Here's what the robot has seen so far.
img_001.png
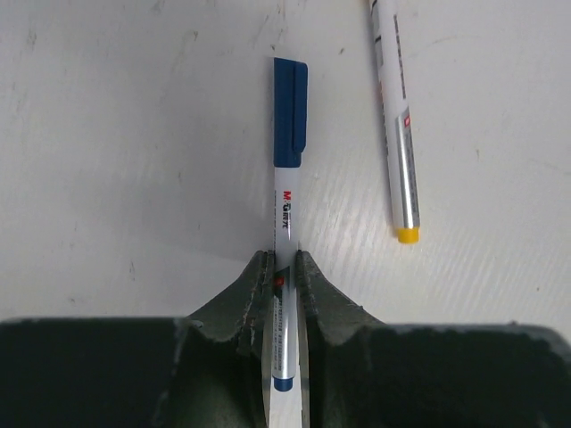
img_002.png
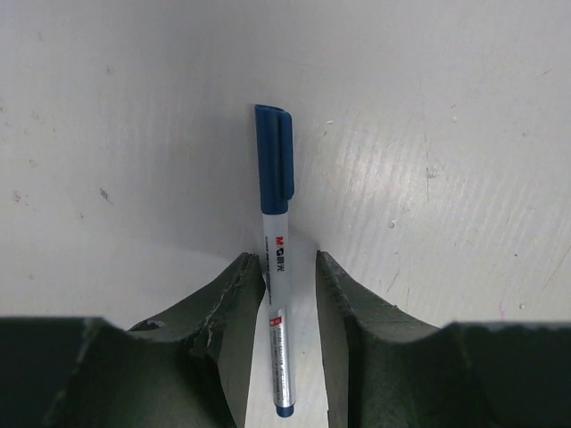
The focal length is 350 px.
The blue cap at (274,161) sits thirteen centimetres from the camera.
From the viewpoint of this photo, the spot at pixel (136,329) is seven centimetres away.
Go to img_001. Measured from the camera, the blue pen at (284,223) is fourteen centimetres away.
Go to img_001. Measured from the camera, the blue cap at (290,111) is thirteen centimetres away.
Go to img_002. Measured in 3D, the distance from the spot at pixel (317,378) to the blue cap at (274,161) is eleven centimetres.
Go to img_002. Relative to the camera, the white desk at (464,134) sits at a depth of fourteen centimetres.
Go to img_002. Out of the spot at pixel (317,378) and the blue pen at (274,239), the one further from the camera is the spot at pixel (317,378).
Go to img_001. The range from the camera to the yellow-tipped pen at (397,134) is fourteen centimetres.
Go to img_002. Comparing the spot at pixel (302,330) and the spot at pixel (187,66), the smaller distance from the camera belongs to the spot at pixel (187,66).
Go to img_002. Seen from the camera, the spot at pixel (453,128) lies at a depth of fourteen centimetres.
